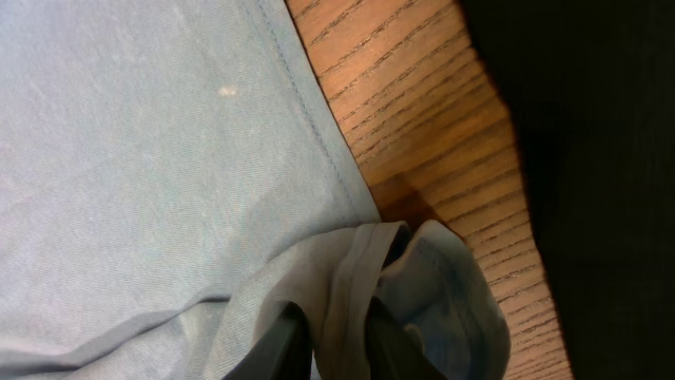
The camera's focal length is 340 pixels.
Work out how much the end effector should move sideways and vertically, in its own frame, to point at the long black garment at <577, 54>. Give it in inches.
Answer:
2.9 inches to the right, 2.6 inches up.
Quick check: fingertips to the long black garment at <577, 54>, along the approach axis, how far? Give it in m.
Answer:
~0.041 meters.
